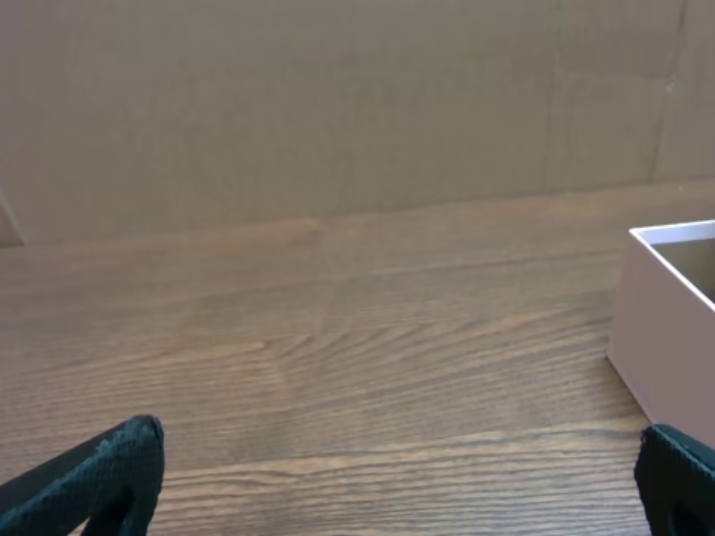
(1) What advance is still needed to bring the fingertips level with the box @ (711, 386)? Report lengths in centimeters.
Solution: Roughly 11.4 cm.
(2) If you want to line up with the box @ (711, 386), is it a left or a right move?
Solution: Right, that's it.
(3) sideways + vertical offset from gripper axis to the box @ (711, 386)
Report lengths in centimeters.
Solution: Move 15.0 cm to the right and 8.2 cm down.
